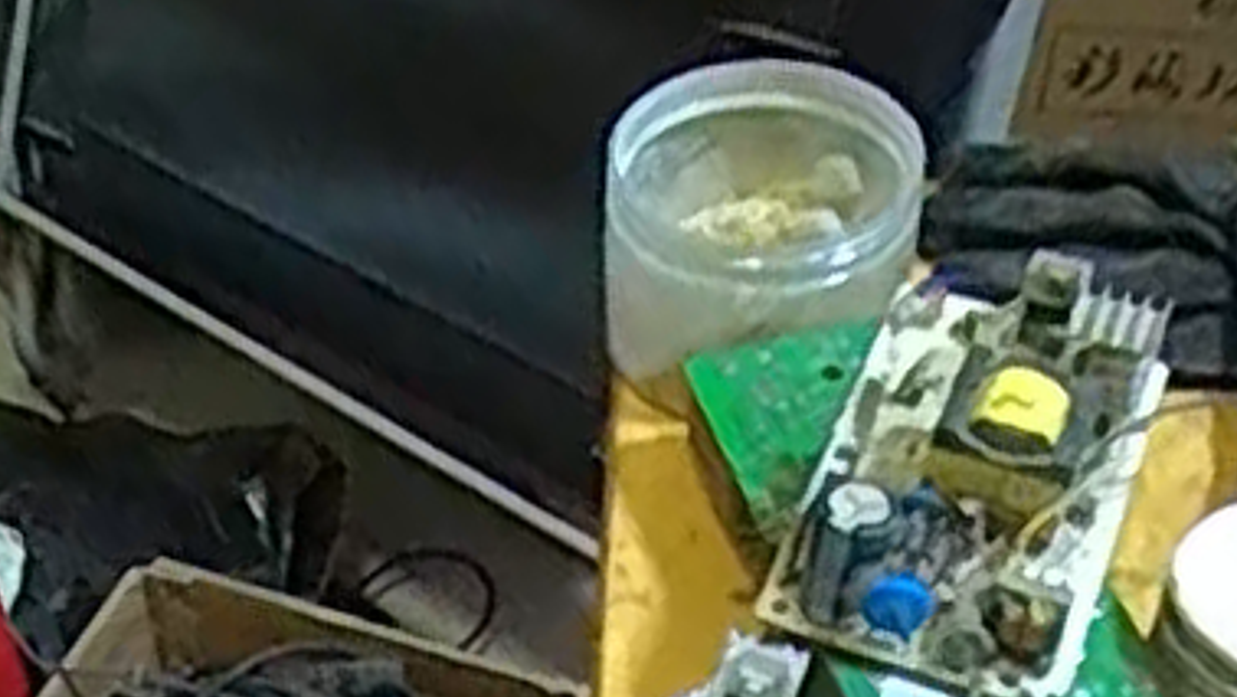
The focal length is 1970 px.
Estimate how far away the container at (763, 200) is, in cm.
54.6
